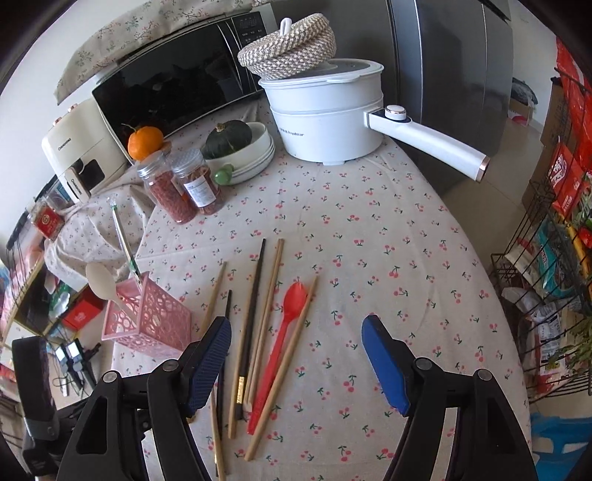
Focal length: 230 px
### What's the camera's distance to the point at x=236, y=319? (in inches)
10.8 in

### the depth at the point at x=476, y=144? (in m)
0.570 m

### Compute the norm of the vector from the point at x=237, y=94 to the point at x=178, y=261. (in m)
0.441 m

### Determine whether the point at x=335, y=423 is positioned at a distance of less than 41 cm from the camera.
Yes

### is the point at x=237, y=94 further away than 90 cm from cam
No

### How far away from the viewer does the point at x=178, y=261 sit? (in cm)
35.2 cm

